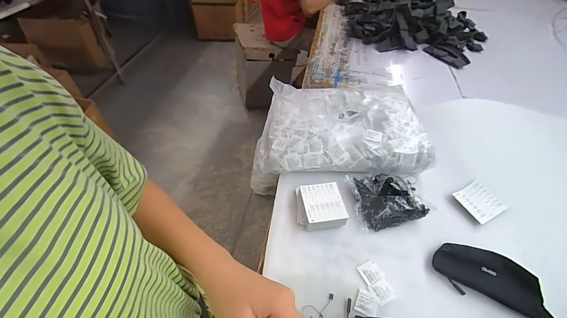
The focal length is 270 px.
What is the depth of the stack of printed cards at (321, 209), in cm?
63.0
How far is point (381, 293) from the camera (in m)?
0.524
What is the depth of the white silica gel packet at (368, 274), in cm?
55.4
